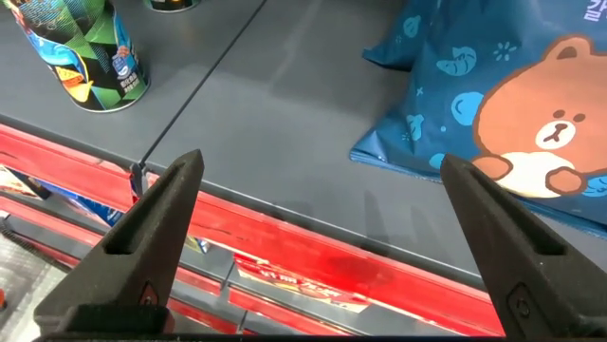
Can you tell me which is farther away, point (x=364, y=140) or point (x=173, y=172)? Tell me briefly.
I think point (x=364, y=140).

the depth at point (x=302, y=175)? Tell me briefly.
Approximately 243 millimetres.

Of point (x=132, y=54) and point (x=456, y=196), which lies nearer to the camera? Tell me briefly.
It's point (x=456, y=196).

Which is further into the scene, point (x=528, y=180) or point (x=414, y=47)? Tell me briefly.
Point (x=414, y=47) is more distant.

